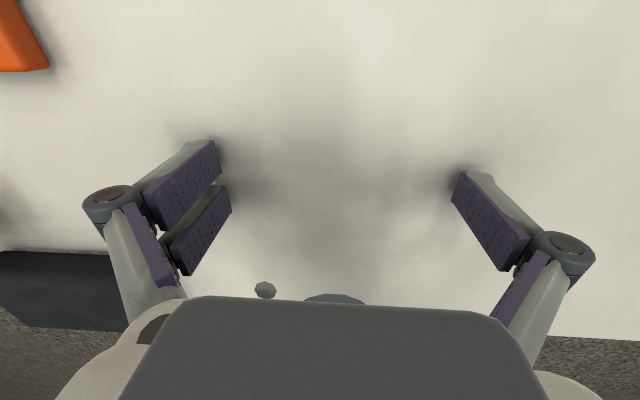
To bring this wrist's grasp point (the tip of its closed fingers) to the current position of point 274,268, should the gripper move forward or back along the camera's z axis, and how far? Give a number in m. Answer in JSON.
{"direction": "forward", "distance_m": 0.053}

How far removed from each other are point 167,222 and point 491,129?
0.475 ft

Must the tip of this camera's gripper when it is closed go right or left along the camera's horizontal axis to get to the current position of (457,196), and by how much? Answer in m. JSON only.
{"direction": "right", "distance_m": 0.060}

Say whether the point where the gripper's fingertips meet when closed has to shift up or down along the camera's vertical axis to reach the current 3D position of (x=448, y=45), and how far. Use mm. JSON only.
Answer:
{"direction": "up", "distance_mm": 52}

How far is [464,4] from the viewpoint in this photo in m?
0.093

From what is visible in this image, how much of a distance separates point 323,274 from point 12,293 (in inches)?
8.62

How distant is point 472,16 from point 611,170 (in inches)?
4.23

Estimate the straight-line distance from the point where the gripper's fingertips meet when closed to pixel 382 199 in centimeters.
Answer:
3.1

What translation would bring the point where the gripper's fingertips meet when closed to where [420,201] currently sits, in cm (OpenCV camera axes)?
(4.8, 1.0, 1.1)

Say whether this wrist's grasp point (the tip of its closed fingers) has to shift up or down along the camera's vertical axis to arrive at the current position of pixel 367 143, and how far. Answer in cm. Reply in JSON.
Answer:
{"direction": "up", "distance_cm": 1.9}

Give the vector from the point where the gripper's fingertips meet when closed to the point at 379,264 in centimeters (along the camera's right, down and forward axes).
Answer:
(3.3, 5.5, 4.3)

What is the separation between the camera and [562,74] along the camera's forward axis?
103mm

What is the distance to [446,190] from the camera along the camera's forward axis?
0.138 meters

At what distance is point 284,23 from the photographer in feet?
0.327

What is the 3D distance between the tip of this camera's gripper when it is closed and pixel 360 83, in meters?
0.048

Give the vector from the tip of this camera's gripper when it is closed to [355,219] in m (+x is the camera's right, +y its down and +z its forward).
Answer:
(0.013, 0.022, 0.021)

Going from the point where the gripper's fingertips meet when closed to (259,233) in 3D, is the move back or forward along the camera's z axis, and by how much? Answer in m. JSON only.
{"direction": "forward", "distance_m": 0.034}

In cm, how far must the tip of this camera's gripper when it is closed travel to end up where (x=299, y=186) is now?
2.3

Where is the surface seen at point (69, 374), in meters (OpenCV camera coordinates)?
(-2.864, 1.995, 2.872)

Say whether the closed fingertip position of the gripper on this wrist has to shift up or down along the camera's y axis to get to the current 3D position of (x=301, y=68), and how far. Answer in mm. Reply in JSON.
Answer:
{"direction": "up", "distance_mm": 47}
